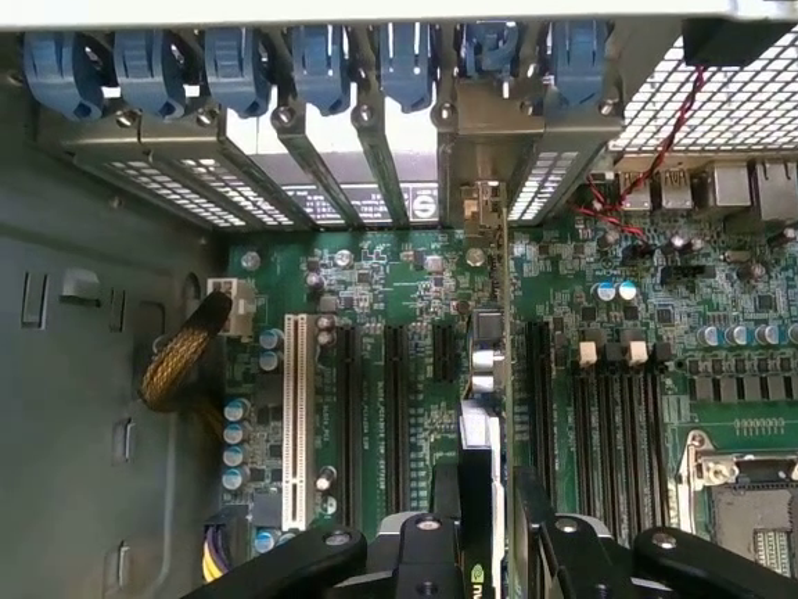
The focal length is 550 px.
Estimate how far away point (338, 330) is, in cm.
23.7
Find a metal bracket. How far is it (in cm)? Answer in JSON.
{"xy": [478, 198], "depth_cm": 19.1}
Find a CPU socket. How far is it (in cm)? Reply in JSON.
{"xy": [769, 510], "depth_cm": 22.7}
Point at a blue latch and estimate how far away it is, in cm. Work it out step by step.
Pixel: (320, 65)
Edges: (294, 72), (347, 67)
Apparent size = √((347 − 294)² + (72 − 67)²) = 53 px
Physical size ≈ 1.2 cm
Distance = focal length × physical size ÷ apparent size = 550 × 1.2 ÷ 53 = 12.5 cm
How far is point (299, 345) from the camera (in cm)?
23.1
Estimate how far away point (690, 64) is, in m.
0.122
